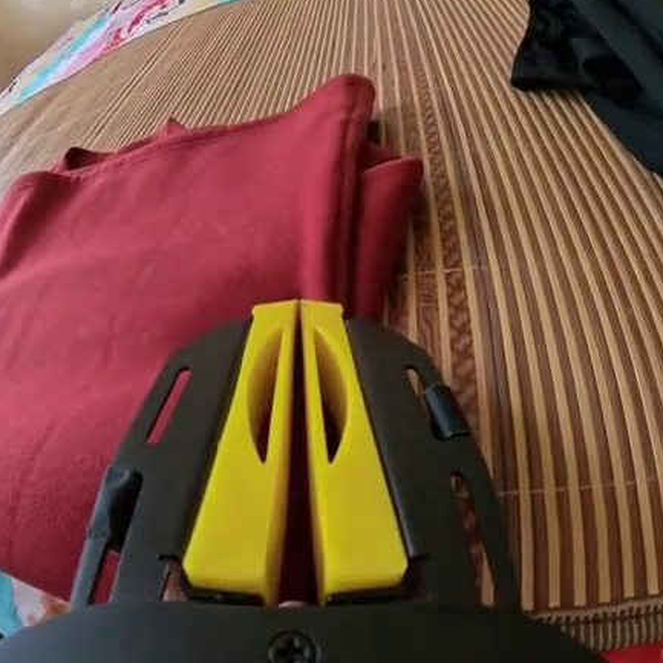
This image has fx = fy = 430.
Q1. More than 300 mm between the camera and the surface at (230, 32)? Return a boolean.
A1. true

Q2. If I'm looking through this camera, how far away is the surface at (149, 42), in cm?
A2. 71.9 cm

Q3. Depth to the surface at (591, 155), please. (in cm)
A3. 23.8 cm

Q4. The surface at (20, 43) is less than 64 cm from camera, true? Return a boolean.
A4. false

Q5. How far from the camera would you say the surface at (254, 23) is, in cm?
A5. 57.2 cm

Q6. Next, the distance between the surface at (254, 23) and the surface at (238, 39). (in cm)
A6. 5.4 cm

